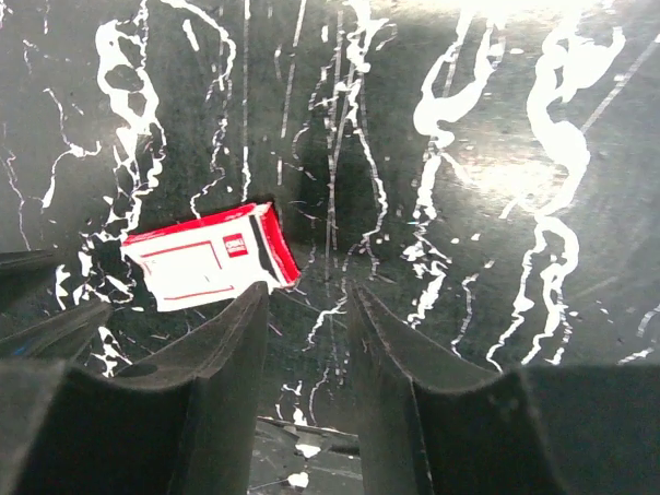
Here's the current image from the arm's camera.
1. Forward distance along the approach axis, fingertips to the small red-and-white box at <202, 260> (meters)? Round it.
The approach-axis offset between the TCP and the small red-and-white box at <202, 260> is 0.03 meters.
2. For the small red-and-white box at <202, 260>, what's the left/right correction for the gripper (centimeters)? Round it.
The side-to-side move that centers the gripper on the small red-and-white box at <202, 260> is 5 centimeters left.
